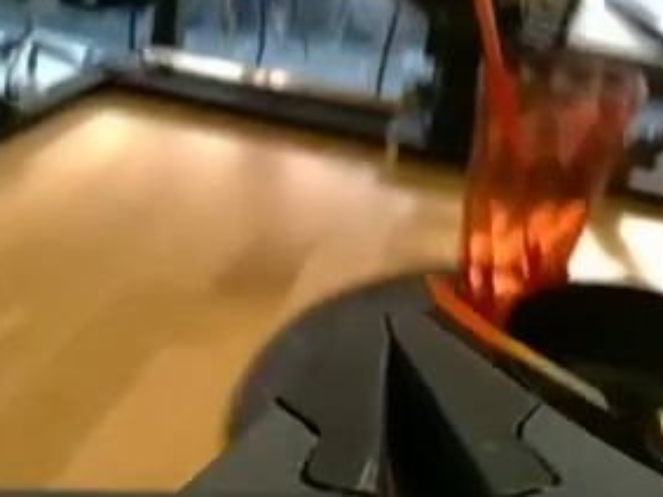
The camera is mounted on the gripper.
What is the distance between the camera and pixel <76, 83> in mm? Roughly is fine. 786
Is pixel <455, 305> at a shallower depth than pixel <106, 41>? yes
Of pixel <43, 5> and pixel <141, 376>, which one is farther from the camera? pixel <43, 5>
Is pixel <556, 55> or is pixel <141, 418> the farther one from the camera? pixel <556, 55>
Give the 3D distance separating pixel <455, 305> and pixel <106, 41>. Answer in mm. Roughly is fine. 2992
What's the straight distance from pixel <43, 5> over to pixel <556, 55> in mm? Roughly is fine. 2922
